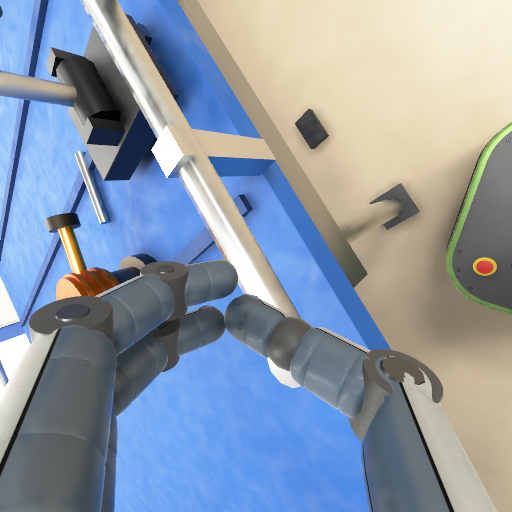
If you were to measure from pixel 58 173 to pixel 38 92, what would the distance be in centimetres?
42.6

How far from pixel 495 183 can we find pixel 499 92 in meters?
0.354

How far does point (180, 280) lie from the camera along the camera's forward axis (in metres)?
0.097

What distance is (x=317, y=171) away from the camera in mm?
1193

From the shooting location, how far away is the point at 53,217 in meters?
0.457

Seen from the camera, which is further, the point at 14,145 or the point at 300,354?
the point at 14,145

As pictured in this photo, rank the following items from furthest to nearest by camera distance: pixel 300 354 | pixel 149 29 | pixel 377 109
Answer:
pixel 377 109, pixel 149 29, pixel 300 354

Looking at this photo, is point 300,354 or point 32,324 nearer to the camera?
point 32,324

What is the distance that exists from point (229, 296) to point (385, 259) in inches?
34.00

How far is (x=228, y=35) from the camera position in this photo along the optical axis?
1.292m

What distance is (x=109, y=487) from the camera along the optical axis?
6.1 centimetres

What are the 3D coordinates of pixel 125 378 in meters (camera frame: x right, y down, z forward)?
(-0.039, 0.037, 0.086)

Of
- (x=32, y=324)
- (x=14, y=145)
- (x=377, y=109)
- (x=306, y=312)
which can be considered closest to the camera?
(x=32, y=324)

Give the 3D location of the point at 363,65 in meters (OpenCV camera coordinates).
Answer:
(0.377, -0.667, 1.006)

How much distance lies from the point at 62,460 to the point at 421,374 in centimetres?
7.9

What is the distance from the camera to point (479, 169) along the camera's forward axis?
0.690m

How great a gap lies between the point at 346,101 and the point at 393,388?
1202 millimetres

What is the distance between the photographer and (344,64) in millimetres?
1041

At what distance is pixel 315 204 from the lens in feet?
1.480

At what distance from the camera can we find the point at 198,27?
47.6 centimetres

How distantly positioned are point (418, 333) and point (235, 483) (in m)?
0.873

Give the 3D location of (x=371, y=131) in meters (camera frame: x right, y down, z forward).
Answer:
(0.418, -0.450, 1.039)

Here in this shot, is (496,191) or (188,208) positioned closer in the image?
(188,208)
